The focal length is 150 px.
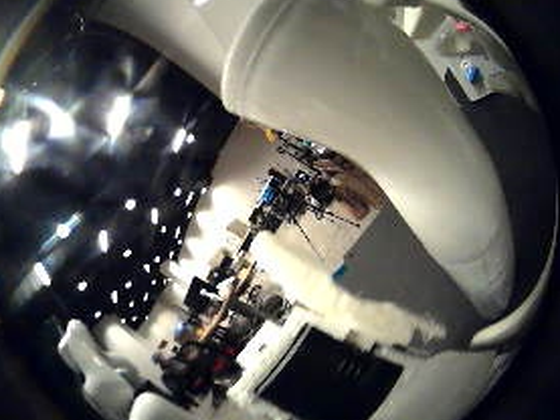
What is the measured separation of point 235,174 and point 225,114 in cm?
252.6

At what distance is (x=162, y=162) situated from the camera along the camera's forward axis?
3534 millimetres

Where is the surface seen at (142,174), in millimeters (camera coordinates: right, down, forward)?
(-3548, -905, 3026)

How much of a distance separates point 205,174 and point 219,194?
1096mm

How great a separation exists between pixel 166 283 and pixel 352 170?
29.378ft

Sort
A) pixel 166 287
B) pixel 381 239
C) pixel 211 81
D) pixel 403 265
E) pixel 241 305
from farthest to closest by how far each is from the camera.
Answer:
pixel 166 287 > pixel 211 81 > pixel 241 305 > pixel 381 239 > pixel 403 265

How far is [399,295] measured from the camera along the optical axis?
17.6cm

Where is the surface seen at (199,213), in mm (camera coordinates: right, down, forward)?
(-3882, 157, 6842)

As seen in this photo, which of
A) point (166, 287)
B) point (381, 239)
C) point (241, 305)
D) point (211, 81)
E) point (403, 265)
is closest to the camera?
point (403, 265)

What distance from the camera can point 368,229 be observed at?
0.334 metres

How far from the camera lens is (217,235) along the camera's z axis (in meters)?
6.762

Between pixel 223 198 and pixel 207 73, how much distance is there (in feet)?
16.666

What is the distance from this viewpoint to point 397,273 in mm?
203

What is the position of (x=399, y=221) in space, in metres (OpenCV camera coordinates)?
(0.236, 0.023, 0.257)

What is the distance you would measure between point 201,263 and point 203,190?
11.803 feet

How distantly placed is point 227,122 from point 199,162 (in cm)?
201.3

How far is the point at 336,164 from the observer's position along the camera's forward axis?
1.001 metres

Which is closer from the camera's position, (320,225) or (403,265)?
(403,265)

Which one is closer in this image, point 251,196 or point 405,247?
point 405,247

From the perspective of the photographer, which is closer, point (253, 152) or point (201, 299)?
point (201, 299)

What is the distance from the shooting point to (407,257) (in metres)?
0.201

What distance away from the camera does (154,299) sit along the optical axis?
5.597 metres

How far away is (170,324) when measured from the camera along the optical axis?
5.087 meters
